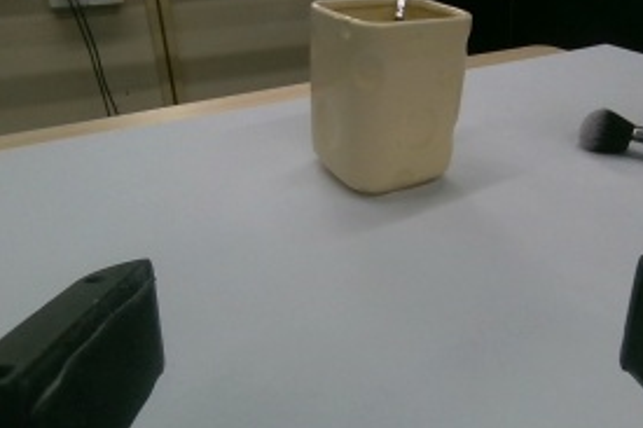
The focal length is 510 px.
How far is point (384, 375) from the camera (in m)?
0.216
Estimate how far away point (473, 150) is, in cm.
40.0
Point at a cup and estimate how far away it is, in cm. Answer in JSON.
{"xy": [386, 64], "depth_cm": 28.1}
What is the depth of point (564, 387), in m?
0.212
